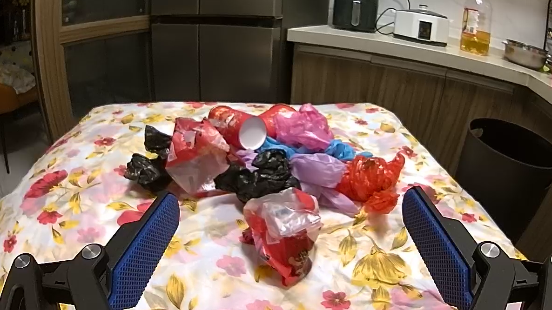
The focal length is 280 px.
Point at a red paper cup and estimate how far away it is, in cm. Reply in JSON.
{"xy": [244, 130], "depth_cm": 41.7}
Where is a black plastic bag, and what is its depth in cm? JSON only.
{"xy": [272, 176], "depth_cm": 32.8}
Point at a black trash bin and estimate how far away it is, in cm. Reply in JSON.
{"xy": [508, 166], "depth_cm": 35.8}
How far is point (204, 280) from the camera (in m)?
0.23
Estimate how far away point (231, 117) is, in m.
0.43
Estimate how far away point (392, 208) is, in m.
0.33
